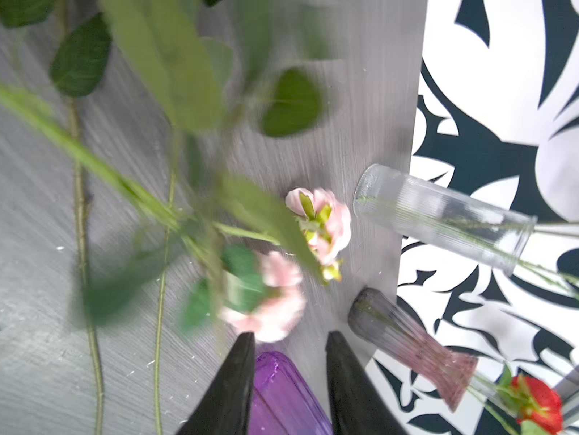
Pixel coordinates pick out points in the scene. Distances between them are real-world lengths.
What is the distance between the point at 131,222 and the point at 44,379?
11.5cm

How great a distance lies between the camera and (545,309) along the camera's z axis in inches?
20.42

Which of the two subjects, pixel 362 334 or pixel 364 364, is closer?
pixel 362 334

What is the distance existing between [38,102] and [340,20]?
0.25 metres

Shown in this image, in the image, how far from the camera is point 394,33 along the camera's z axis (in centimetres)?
30.8

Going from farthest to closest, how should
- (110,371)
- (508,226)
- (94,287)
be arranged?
(508,226), (110,371), (94,287)

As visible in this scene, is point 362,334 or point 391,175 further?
point 362,334

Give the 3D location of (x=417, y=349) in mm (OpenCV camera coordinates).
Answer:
(236, 227, 457)

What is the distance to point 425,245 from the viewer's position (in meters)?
0.64

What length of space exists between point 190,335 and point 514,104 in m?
0.54

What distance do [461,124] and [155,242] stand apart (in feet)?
1.67

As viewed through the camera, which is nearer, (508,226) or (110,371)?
(110,371)

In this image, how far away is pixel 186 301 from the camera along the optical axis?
0.23 metres

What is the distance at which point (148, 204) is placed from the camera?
173mm

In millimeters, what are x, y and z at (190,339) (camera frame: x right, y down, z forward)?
(-100, 114, 248)

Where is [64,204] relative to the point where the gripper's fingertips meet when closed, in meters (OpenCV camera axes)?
(-0.133, -0.054, 0.047)

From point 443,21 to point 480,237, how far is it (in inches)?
12.45

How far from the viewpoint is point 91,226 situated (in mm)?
156

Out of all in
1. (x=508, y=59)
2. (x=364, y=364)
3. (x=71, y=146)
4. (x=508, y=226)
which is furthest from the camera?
(x=364, y=364)

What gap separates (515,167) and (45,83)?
588 mm

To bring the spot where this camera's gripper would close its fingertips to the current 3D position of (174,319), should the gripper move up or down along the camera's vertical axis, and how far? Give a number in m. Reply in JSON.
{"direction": "down", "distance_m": 0.040}

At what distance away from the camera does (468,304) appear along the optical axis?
0.66 metres

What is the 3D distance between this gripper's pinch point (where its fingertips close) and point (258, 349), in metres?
0.28

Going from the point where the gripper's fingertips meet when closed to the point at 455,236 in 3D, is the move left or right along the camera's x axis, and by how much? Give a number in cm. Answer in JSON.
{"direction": "right", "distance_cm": 20.6}

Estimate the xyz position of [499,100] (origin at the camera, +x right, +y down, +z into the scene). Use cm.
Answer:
(33.0, -17.2, 37.6)

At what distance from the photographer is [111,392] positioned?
0.681 feet

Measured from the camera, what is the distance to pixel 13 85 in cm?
11.3
